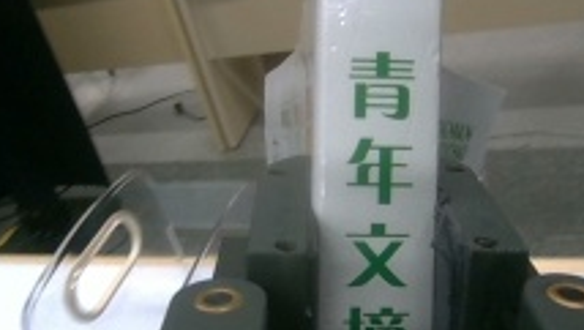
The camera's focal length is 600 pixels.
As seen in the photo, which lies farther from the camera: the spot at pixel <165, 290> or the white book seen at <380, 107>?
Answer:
The spot at pixel <165, 290>.
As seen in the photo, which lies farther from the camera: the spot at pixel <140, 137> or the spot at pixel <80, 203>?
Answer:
The spot at pixel <140, 137>.
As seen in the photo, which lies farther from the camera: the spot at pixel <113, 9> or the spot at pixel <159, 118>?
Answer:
The spot at pixel <159, 118>.
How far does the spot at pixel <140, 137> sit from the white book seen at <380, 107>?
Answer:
Approximately 81.1 inches.
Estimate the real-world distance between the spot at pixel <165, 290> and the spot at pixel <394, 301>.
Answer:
Approximately 18.1 inches.
